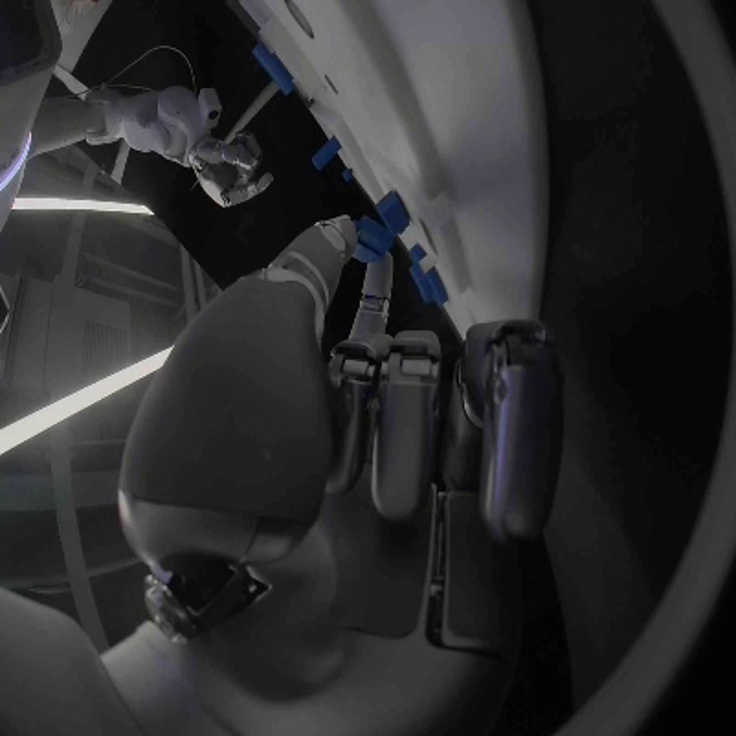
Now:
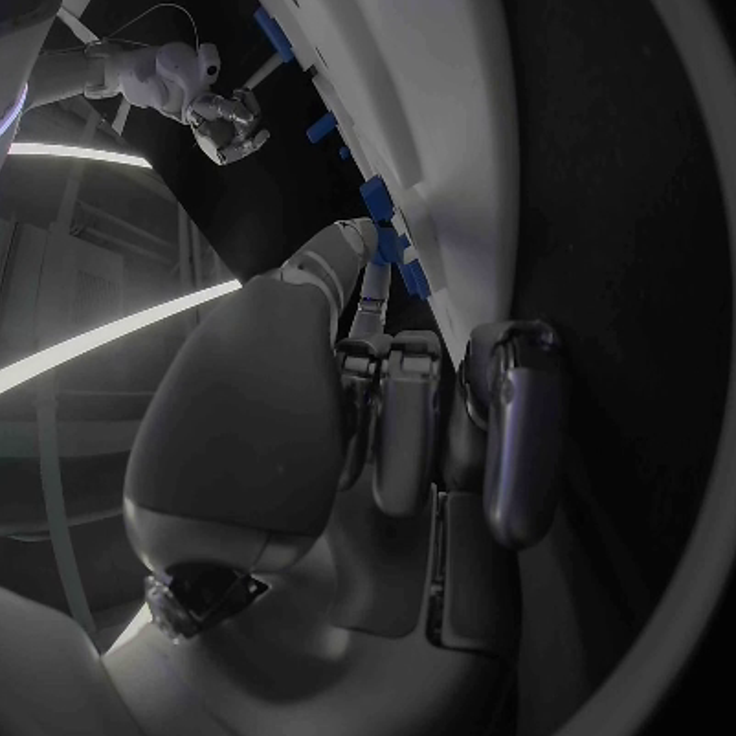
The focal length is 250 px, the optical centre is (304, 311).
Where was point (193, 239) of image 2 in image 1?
[197, 280]
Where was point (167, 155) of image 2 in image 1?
[168, 200]
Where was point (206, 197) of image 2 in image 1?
[209, 237]
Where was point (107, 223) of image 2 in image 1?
[111, 271]
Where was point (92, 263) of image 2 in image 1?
[99, 312]
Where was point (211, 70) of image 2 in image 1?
[213, 115]
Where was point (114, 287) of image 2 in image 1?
[122, 335]
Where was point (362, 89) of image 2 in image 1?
[389, 109]
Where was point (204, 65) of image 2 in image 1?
[205, 110]
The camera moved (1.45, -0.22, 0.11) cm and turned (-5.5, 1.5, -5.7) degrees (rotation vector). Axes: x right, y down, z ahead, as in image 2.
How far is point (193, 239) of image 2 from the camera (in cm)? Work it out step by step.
Same point in image 1: (197, 280)
Lens distortion: too large to triangulate
Depth by eye ≈ 261.3 cm
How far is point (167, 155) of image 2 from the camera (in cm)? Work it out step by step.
Same point in image 1: (168, 200)
Lens distortion: too large to triangulate
Depth by eye ≈ 122.1 cm
